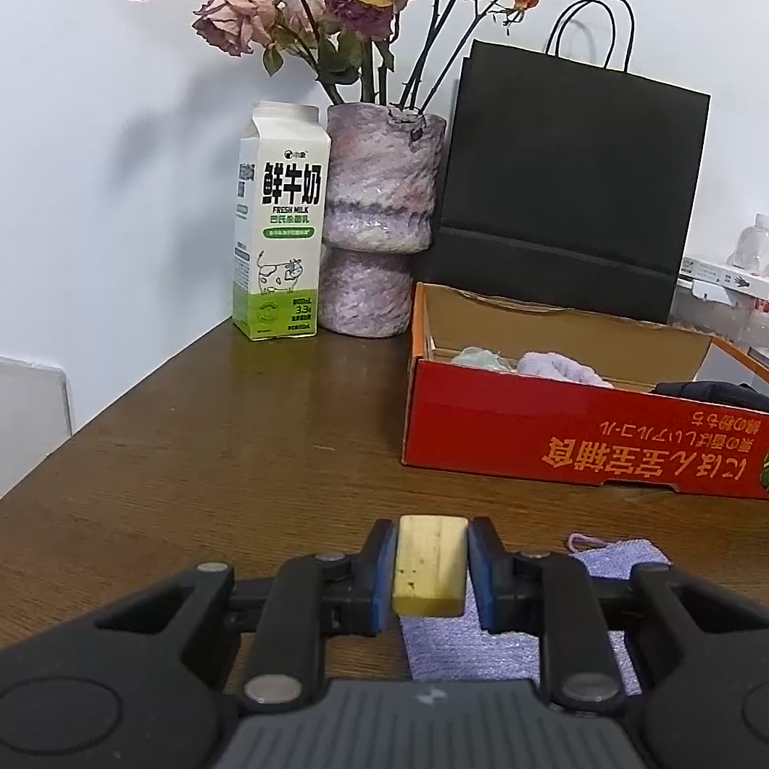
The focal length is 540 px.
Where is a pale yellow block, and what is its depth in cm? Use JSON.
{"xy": [429, 553], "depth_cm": 12.6}
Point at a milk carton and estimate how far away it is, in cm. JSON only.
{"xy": [280, 219], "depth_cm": 46.7}
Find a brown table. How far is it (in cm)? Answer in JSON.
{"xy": [183, 480], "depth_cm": 27.9}
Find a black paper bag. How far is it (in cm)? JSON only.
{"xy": [574, 183], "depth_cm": 48.6}
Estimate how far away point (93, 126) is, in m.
0.57
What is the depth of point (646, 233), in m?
0.49
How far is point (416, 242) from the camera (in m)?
0.52
